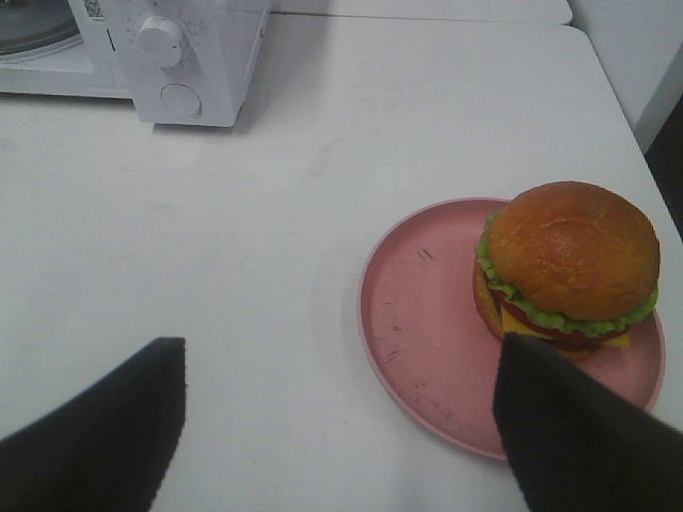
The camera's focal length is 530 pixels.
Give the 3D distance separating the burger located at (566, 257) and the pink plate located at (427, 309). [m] Approximately 0.115 meters.
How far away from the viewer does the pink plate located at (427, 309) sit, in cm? Approximately 39.6 centimeters.
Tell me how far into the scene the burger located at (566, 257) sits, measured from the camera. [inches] Approximately 12.4 inches.
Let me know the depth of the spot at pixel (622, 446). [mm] Approximately 75 millimeters.
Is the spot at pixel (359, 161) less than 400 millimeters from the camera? No.
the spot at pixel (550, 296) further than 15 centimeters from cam Yes.
